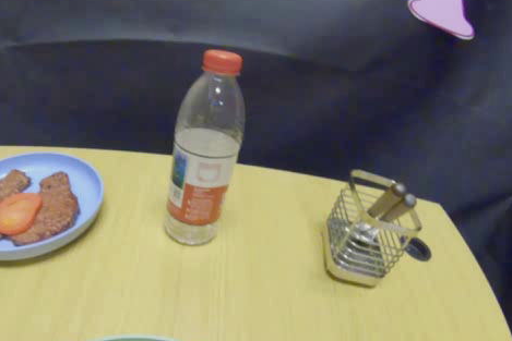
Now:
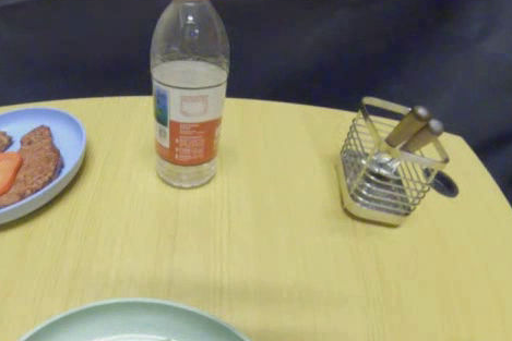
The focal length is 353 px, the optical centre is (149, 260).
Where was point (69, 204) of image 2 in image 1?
[84, 249]
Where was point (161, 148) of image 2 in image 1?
[172, 207]
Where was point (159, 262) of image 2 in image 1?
[164, 307]
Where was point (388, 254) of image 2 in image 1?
[363, 310]
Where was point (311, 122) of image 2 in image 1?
[305, 190]
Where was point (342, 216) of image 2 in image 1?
[324, 277]
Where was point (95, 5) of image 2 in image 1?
[121, 59]
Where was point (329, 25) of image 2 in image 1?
[330, 95]
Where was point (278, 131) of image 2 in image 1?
[274, 196]
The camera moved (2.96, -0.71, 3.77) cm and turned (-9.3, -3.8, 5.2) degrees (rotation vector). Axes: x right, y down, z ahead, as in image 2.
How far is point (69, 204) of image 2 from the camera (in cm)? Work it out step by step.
Match in image 1: (84, 249)
Lens distortion: too large to triangulate
Estimated depth ≈ 34.6 cm
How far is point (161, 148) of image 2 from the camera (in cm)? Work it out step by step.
Match in image 1: (172, 207)
Lens distortion: too large to triangulate
Estimated depth ≈ 31.4 cm
